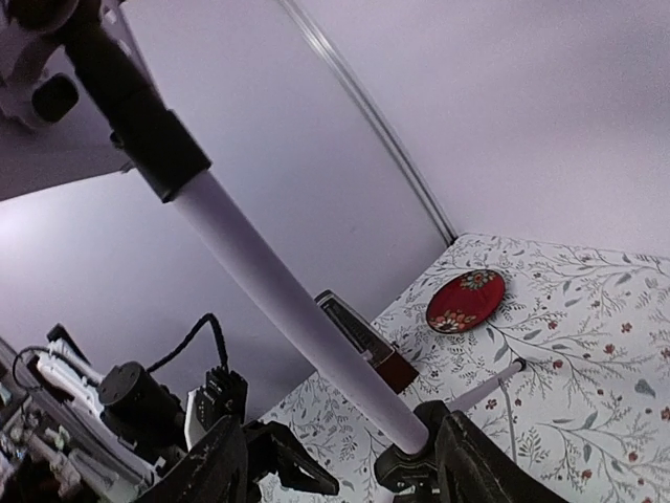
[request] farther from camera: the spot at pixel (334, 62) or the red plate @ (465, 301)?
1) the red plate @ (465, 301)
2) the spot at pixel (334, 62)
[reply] 2
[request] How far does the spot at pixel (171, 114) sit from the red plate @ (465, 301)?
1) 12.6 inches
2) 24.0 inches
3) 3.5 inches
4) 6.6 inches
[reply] 2
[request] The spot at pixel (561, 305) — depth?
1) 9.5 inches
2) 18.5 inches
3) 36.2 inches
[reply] 2
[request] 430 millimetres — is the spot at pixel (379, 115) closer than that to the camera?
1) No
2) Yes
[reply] 1
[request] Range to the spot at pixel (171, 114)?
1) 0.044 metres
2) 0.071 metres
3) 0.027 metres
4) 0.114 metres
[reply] 4
